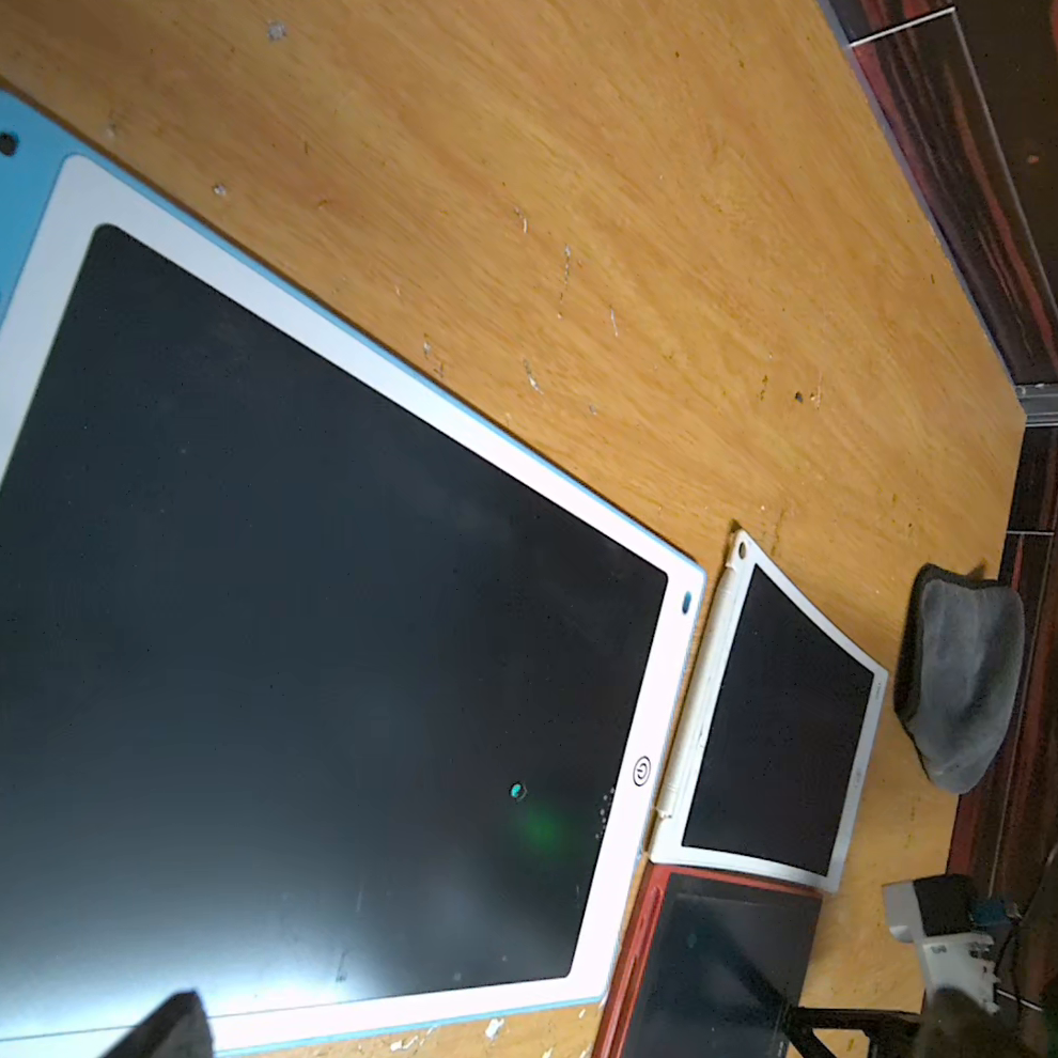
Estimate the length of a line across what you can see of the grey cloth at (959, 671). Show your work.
Real size ~ 19.4 cm
Edges: (938, 787), (978, 568)
Size in the image = sqrt((978 - 938)**2 + (787 - 568)**2) = 223 px
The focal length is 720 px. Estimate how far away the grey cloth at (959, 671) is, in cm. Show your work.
Depth = focal length * real size / size in the image = 720 * 19.4 / 223 = 62.6 cm
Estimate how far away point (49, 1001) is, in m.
0.169
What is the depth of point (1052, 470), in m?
0.784
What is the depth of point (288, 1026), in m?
0.216
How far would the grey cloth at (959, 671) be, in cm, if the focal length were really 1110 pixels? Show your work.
Depth = focal length * real size / size in the image = 1110 * 19.4 / 223 = 96.6 cm
